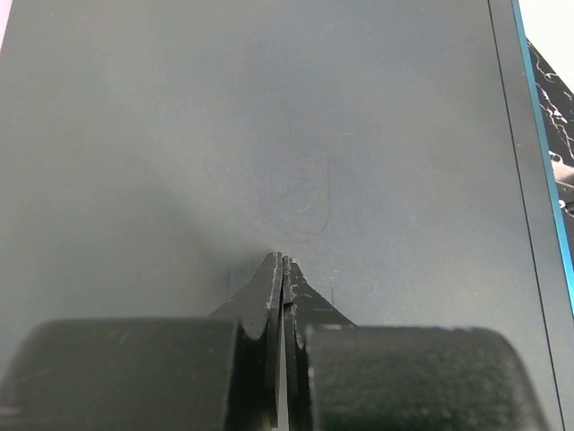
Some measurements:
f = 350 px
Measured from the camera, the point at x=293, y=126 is 180 mm away.
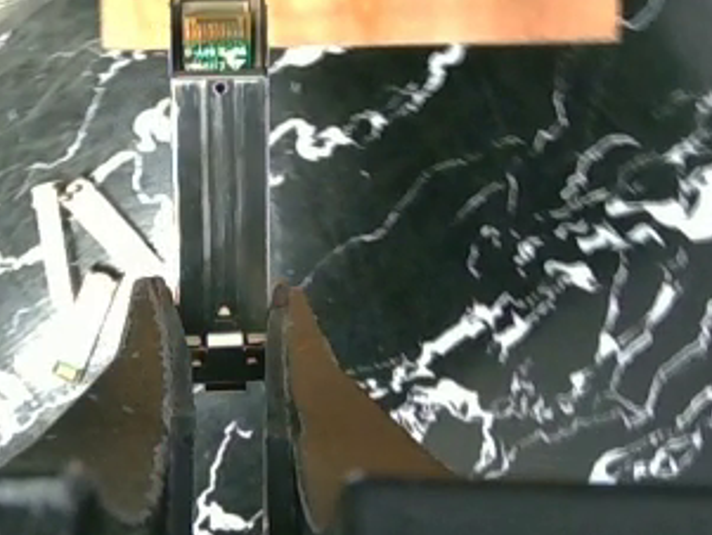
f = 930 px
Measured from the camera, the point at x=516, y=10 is 400 mm away.
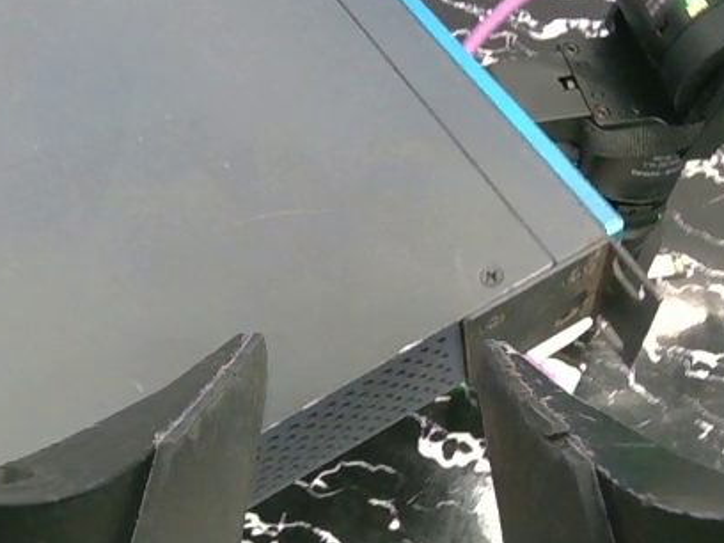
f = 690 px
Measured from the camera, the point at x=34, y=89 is 221 mm away.
